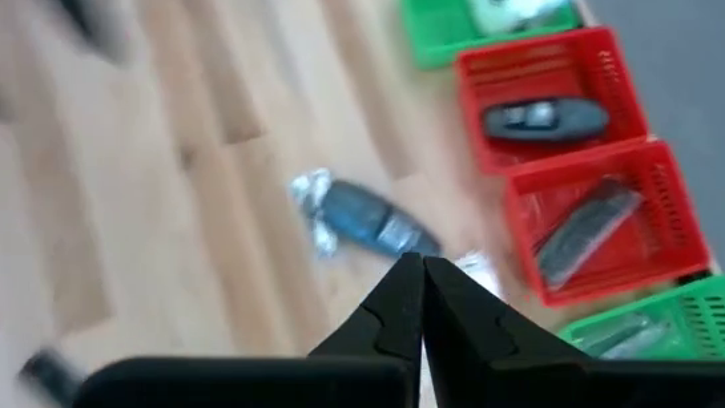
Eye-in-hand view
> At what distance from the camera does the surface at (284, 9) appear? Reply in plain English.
43.5 centimeters or so.
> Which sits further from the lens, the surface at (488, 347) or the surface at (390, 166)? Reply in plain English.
Farther: the surface at (390, 166)
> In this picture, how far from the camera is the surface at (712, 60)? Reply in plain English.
Estimated at 135.7 centimeters.
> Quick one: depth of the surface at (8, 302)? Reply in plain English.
The camera is 37.5 centimeters from the surface at (8, 302).
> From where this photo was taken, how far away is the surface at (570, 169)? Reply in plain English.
Roughly 36.6 centimeters from the viewpoint.
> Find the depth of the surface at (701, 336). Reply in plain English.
I'd say 37.3 centimeters.
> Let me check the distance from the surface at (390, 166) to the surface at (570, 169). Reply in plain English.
They're about 16.0 centimeters apart.
